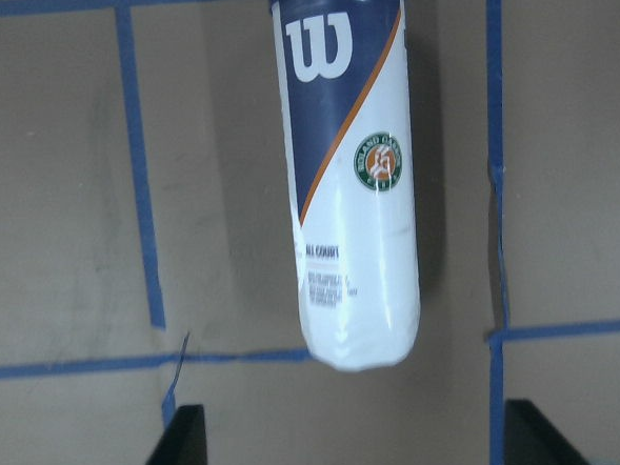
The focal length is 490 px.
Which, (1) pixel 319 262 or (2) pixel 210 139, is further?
(2) pixel 210 139

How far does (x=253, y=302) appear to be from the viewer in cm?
34.1

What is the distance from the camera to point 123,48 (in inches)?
12.22

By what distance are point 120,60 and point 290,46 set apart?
0.404ft

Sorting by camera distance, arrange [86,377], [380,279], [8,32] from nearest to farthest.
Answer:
1. [380,279]
2. [8,32]
3. [86,377]

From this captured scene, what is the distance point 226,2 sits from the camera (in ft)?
1.008

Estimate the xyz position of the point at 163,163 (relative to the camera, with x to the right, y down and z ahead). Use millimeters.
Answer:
(-96, -45, 323)

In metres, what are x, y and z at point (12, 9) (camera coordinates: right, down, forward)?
(-0.185, -0.138, 0.304)

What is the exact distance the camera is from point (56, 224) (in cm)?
32.8

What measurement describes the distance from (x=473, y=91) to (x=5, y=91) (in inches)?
11.84

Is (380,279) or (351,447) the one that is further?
(351,447)

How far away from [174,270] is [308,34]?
0.179m

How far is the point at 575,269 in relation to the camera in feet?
1.122

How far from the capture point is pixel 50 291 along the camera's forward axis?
0.336 m

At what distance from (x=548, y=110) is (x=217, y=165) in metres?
0.222

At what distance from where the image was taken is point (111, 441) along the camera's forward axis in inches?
14.01

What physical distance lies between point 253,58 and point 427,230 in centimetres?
16.2

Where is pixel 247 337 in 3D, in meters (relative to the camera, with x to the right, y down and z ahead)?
(-0.044, 0.074, 0.345)

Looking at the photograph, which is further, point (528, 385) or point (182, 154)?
point (528, 385)

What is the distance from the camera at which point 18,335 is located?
1.117 ft

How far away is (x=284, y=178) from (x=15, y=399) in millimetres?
249

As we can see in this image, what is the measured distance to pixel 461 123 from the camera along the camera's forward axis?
323mm

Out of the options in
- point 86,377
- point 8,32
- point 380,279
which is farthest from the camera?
point 86,377
